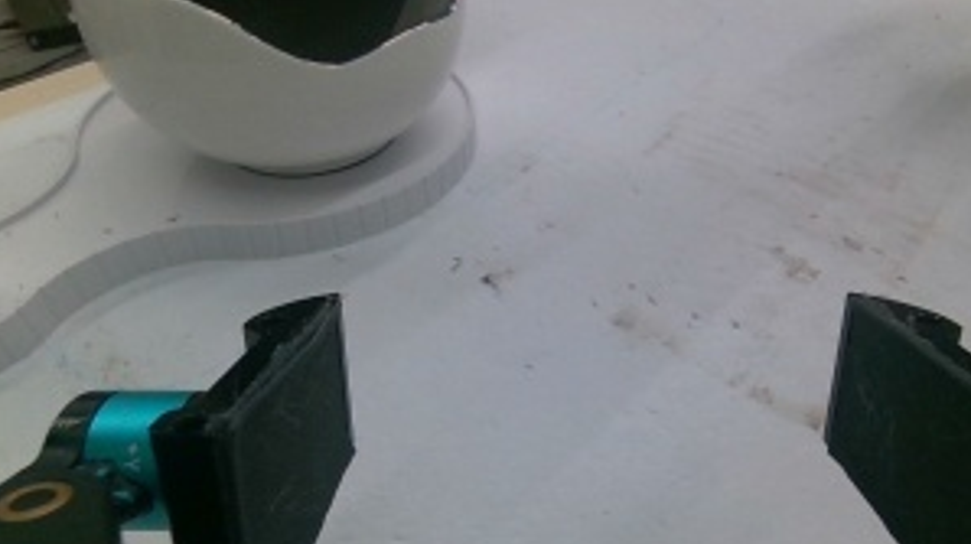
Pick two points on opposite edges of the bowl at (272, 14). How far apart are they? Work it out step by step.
Actual span ≈ 11.7 cm
Edge pixels: (96, 57), (451, 57)
Span in the image = 451 − 96 = 355 px
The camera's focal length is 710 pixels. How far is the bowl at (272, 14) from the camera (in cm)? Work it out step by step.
Depth = focal length × actual span / span in the image = 710 × 11.7 / 355 = 23.4 cm
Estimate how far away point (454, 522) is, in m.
0.19
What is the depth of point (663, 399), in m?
0.22
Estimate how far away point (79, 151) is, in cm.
28.5
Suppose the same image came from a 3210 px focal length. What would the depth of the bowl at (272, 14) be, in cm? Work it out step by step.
Depth = focal length × actual span / span in the image = 3210 × 11.7 / 355 = 105.8 cm
